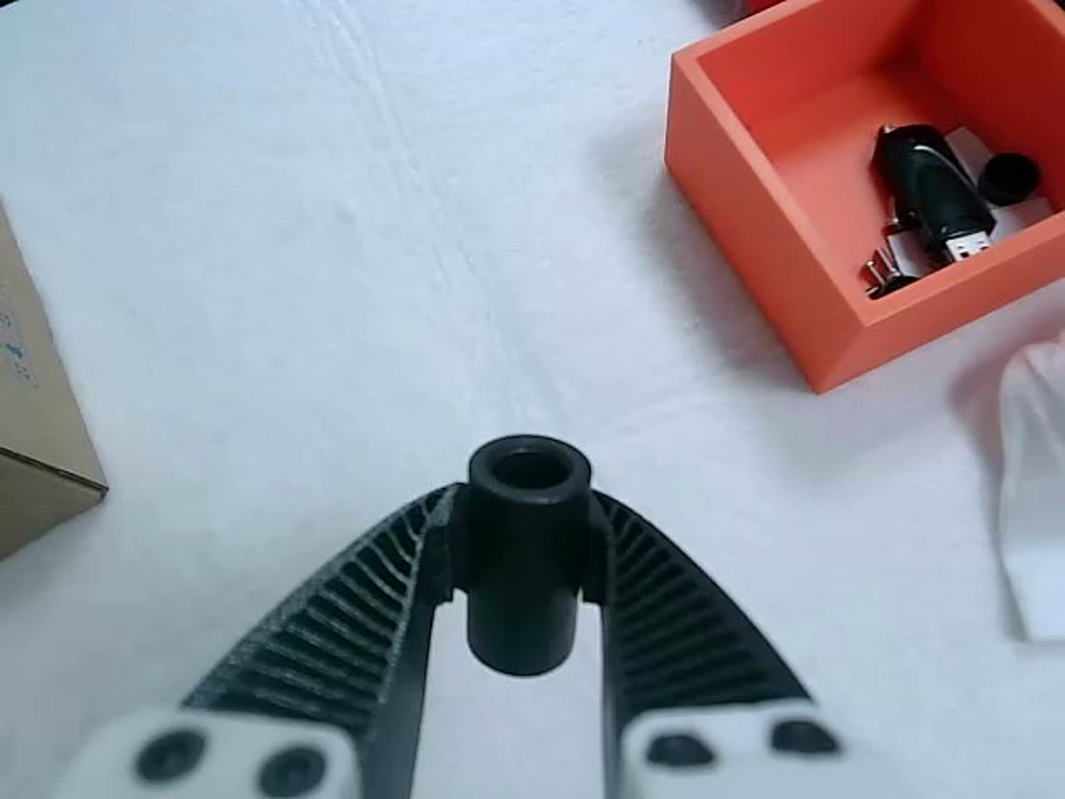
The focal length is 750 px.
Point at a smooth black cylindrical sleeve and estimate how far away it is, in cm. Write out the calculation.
Position in the image: (528, 573)
Opposite edges: (528, 436), (528, 674)
Size in pixels = 674 - 436 = 238 px
Actual size ≈ 4.3 cm
Distance = focal length · actual size / size in pixels = 750 · 4.3 / 238 = 13.6 cm
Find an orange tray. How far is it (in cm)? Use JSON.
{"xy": [759, 218], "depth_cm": 21.9}
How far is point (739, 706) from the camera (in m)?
0.083
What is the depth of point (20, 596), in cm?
23.9
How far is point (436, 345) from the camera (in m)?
0.254
